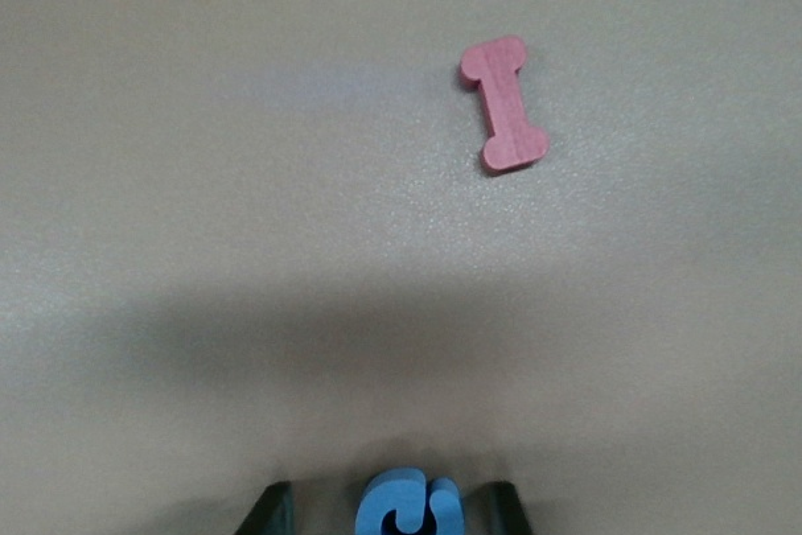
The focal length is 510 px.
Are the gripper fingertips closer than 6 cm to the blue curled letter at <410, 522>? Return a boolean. true
